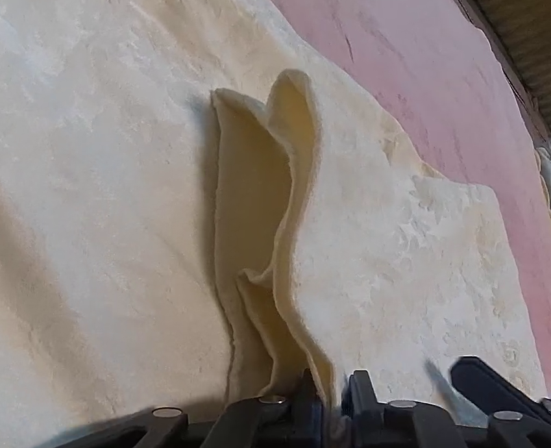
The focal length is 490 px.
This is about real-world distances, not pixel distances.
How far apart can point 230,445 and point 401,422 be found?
37 mm

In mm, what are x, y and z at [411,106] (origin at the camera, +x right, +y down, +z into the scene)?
(99, -89, 345)

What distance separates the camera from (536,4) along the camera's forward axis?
1503 millimetres

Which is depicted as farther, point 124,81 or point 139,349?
point 124,81

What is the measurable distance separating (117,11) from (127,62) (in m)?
0.020

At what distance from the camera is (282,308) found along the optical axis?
0.121 meters

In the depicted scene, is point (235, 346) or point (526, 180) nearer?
point (235, 346)

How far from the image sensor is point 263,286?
5.04 inches

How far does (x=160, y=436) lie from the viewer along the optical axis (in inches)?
3.32

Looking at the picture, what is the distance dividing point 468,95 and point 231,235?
49.3 centimetres

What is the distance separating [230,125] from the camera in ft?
0.484

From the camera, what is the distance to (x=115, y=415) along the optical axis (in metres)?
0.100

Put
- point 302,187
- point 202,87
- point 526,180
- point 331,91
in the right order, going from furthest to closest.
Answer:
point 526,180 → point 331,91 → point 202,87 → point 302,187

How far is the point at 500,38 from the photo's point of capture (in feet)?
5.508

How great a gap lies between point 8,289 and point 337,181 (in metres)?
0.134

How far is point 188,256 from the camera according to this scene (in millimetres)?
134

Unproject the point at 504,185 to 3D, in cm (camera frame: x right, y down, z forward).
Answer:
(25.7, -4.8, 50.5)
